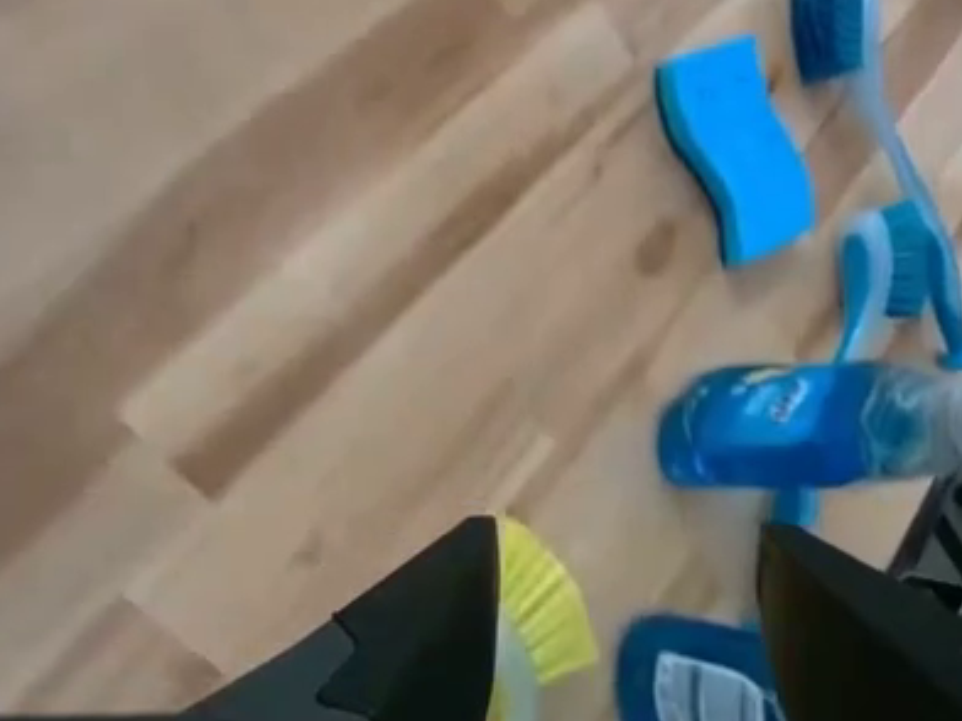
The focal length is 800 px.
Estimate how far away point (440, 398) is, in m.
0.323
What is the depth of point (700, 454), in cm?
36.3
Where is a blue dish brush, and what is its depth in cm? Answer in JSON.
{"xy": [818, 33], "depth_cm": 44.1}
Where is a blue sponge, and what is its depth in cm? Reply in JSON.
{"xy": [742, 158], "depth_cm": 40.1}
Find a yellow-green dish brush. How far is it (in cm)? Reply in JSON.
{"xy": [546, 648], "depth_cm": 31.5}
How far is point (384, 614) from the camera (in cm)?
7.4
